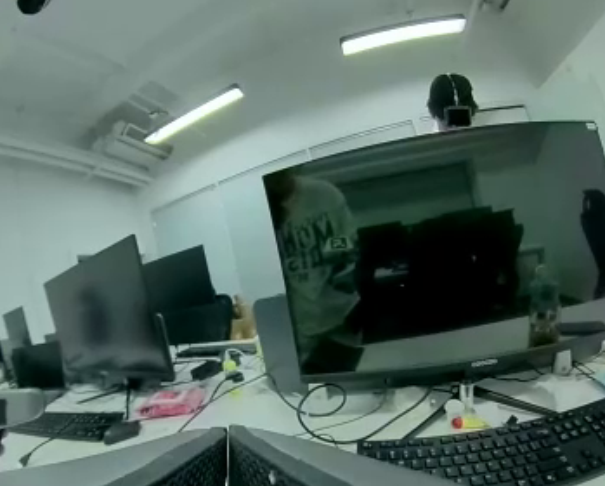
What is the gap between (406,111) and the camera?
2863 mm

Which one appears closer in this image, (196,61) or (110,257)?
(110,257)

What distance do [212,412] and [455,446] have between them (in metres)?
0.497

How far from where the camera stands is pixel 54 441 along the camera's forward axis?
318mm

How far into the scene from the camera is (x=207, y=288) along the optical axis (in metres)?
0.888

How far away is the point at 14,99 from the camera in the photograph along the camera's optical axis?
5.327 ft

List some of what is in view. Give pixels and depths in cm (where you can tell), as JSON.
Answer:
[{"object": "dark monitor", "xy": [442, 250], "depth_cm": 39.3}, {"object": "keyboard", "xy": [508, 453]}]

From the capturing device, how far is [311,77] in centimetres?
305.7

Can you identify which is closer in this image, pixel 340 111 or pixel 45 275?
pixel 45 275

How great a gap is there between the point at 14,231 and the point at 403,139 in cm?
328.3

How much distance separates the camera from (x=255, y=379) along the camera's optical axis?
674 millimetres

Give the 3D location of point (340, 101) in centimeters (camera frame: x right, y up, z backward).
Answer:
(47.6, 159.2, -299.6)

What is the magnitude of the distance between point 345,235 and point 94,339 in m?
0.749

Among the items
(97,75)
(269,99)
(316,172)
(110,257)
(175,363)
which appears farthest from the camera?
(269,99)

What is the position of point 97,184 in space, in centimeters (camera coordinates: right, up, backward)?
(-268.2, 94.3, -291.1)

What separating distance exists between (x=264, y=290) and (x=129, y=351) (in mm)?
2529

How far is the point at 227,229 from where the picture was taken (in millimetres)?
3176

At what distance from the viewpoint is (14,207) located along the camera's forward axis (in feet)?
5.764
